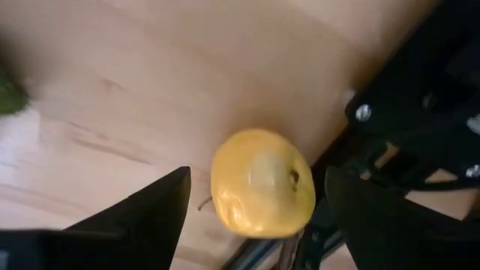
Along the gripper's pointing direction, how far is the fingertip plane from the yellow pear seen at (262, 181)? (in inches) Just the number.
1.4
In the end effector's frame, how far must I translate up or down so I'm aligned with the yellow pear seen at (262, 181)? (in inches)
down 0.9
